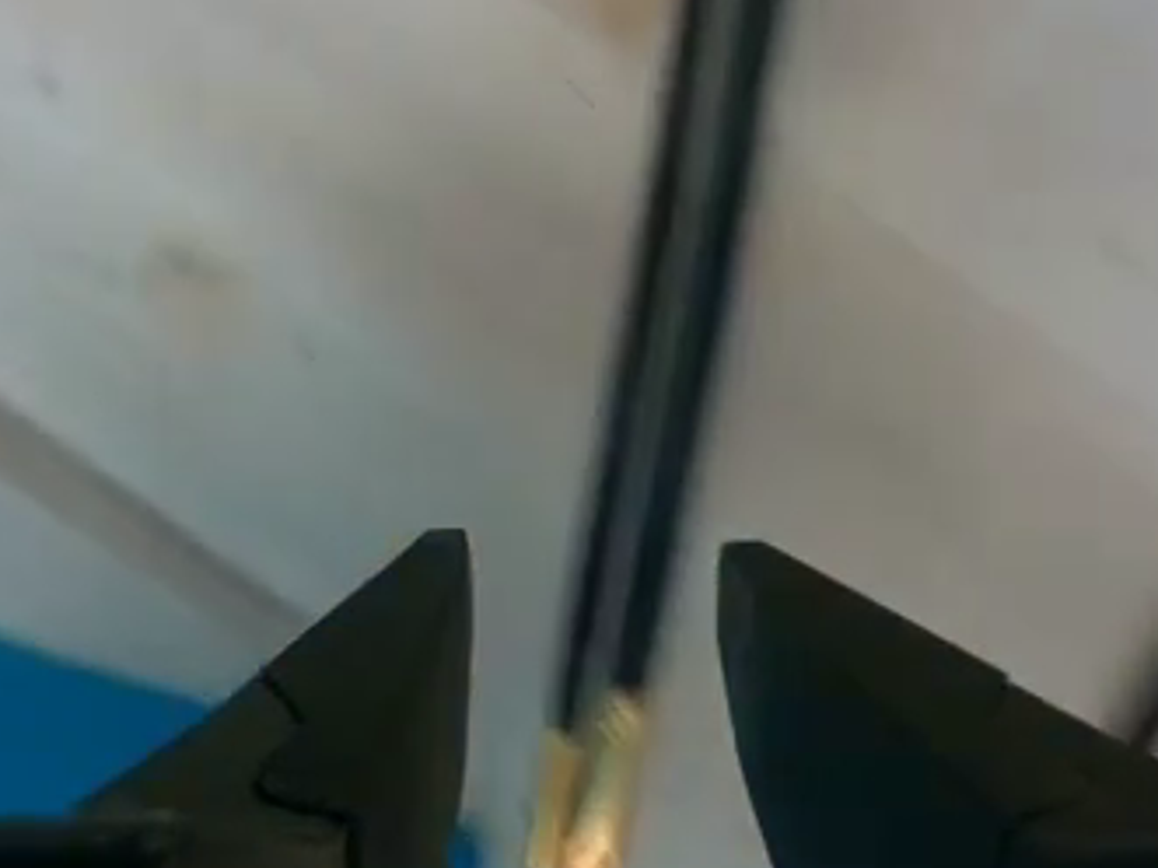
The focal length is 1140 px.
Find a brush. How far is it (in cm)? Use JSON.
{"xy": [676, 344], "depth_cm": 13.6}
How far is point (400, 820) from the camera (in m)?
0.071
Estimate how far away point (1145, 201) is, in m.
0.121
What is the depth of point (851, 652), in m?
0.079
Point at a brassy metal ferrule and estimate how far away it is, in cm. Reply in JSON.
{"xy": [575, 817], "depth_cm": 16.1}
